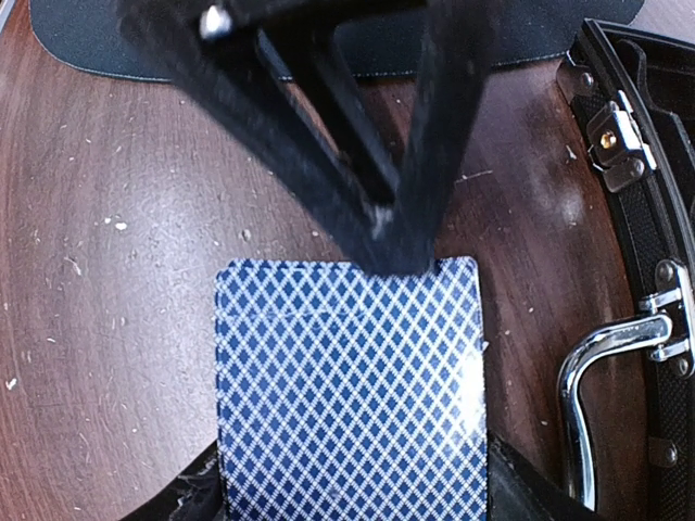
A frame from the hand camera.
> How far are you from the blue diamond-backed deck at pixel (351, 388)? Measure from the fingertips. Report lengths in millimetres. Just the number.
29
